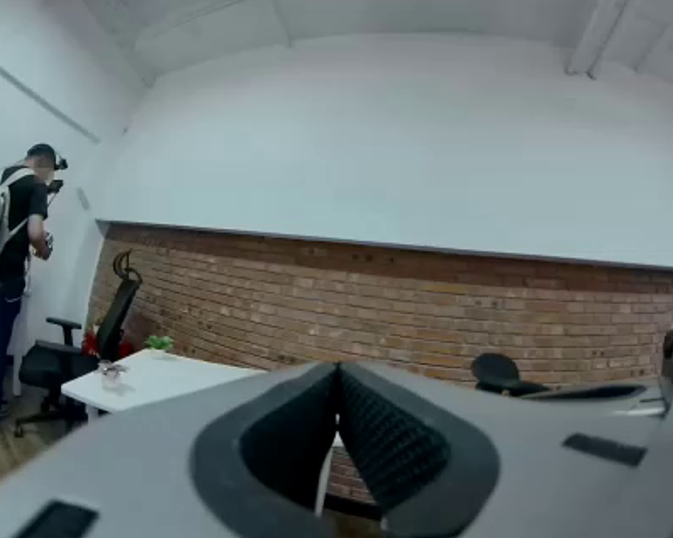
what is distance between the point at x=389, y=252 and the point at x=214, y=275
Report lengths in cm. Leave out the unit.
104.7
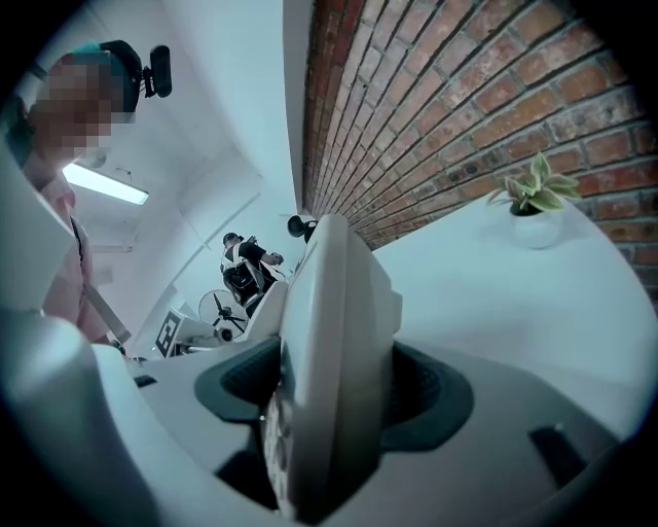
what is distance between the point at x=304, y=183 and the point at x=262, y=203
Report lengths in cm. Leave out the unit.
115.8
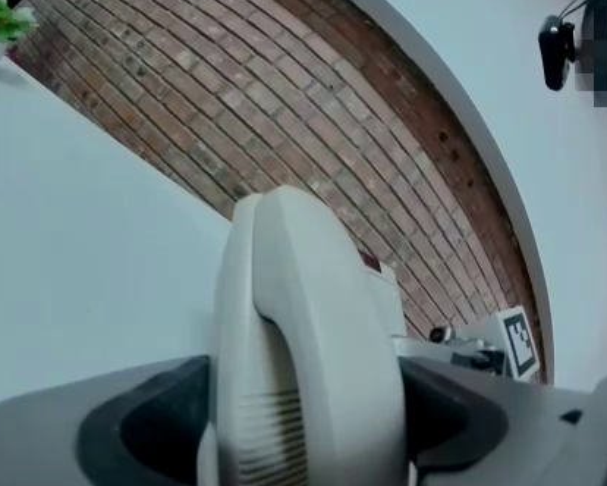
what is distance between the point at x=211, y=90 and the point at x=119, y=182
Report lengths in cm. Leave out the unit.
45.1
